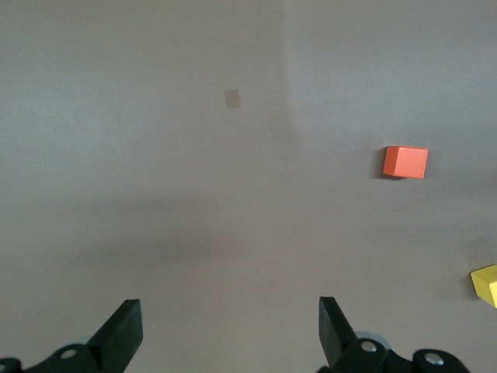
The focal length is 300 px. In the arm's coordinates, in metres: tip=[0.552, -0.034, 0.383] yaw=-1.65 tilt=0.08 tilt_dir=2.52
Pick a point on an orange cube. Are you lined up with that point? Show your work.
Orange cube: pixel (404, 161)
Spot straight below the gripper: (253, 191)
Error right in the image ≈ 0.247 m
Error up in the image ≈ 0.054 m
Image right, in the arm's axes = (cos(yaw), sin(yaw)) = (cos(-1.65), sin(-1.65)) = (-0.079, -0.997)
Image up, in the arm's axes = (-sin(yaw), cos(yaw)) = (0.997, -0.079)
Move = error right * image right + error up * image up = 0.247 * (-0.079, -0.997) + 0.054 * (0.997, -0.079) = (0.034, -0.251) m
Target = tip + move = (0.552, -0.034) + (0.034, -0.251) = (0.586, -0.285) m
Length of the move = sqrt(0.034^2 + (-0.251)^2) = 0.253 m
Lined up (within 0.02 m)? 0.253 >= 0.02, so no
